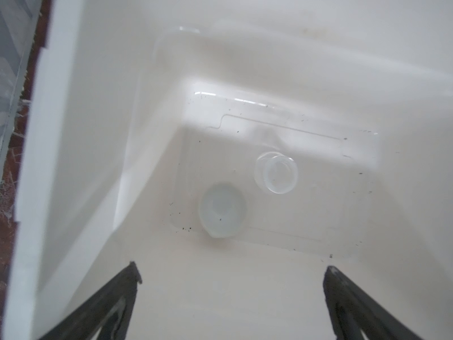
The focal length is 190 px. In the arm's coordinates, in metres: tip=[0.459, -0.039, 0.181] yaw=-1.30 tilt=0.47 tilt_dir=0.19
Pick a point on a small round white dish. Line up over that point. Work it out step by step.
Small round white dish: at (221, 214)
Going straight down, the gripper lands at: (222, 210)
Offset right in the picture ≈ -0.001 m
Offset up in the picture ≈ -0.005 m
Picture right, in the arm's axes = (cos(yaw), sin(yaw)) = (cos(-1.30), sin(-1.30)) = (0.267, -0.964)
Picture up, in the arm's axes = (-sin(yaw), cos(yaw)) = (0.964, 0.267)
Move = offset right · picture right + offset up · picture up = -0.001 · (0.267, -0.964) + (-0.005) · (0.964, 0.267) = (-0.005, 0.000) m
New position = tip + move = (0.459, -0.039) + (-0.005, 0.000) = (0.454, -0.039) m
Distance to move = √((-0.005)² + 0.000²) = 0.005 m
Already lined up (within 0.02 m)? 0.005 < 0.02, so yes
